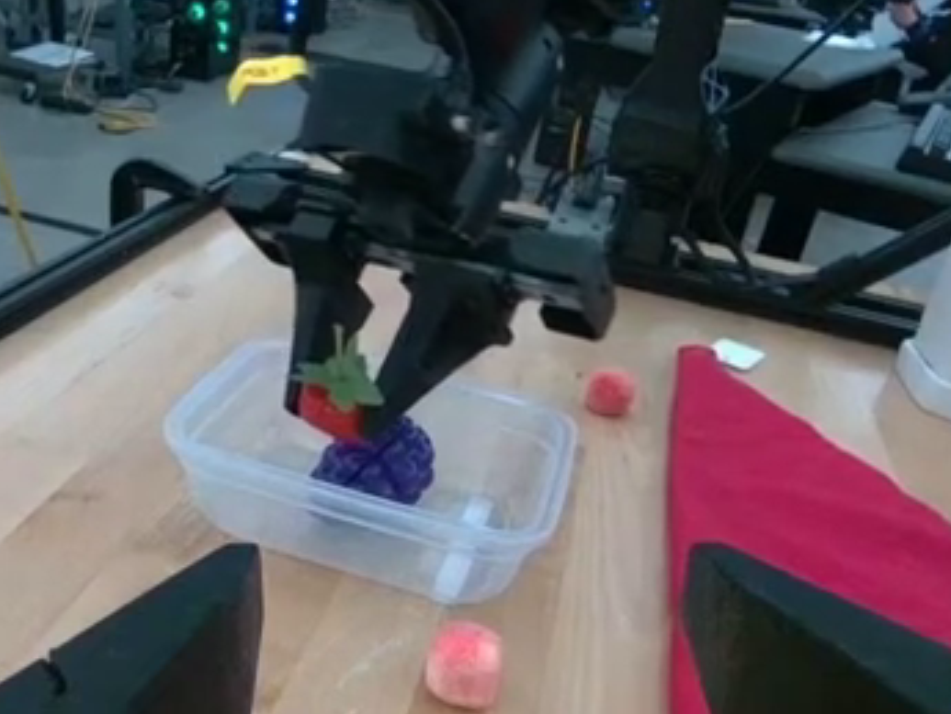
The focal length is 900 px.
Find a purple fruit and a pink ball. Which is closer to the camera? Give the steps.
Purple fruit: at (381, 467), depth ≈ 39.8 cm
Pink ball: at (461, 674), depth ≈ 32.5 cm
Depths: 32.5 < 39.8
Closer: pink ball
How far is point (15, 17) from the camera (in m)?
4.18
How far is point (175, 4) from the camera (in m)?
4.28
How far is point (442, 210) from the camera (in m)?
0.36
